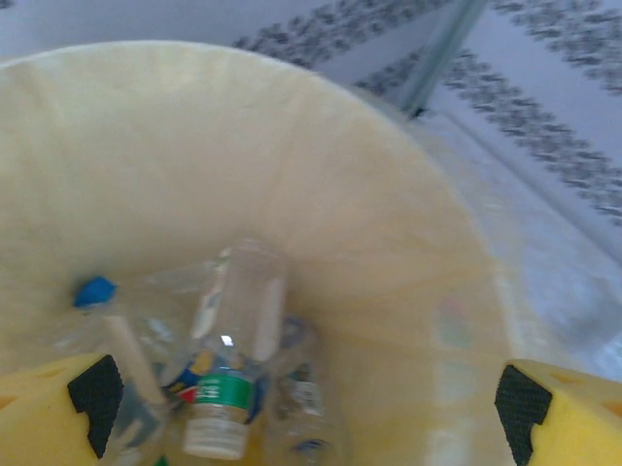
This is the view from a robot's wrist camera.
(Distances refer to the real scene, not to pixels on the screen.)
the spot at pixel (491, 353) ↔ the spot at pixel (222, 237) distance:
21.1 centimetres.
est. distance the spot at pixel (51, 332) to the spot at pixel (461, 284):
25.8 centimetres.
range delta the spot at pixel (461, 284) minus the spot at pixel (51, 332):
-7.4 centimetres.
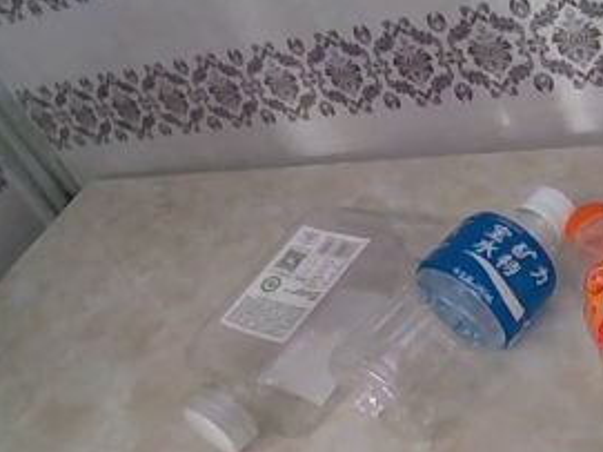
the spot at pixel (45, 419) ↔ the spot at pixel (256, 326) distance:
20.9 centimetres.
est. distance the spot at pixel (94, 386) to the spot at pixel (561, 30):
39.5 centimetres.
